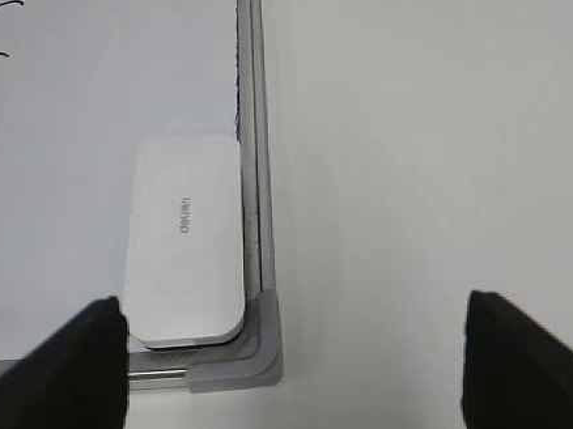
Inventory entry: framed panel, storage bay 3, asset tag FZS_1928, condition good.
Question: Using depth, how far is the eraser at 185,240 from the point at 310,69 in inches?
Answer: 7.0

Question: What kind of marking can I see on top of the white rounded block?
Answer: Small grey lettering, a brand name

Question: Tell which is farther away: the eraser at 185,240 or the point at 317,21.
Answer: point at 317,21

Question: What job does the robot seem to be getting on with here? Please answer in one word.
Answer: Erasing

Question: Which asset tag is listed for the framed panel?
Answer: The framed panel's asset tag is FZS_1928.

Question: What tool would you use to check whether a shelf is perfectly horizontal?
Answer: A spirit level

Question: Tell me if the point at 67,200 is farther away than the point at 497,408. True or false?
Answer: True.

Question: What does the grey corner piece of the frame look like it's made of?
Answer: Grey plastic

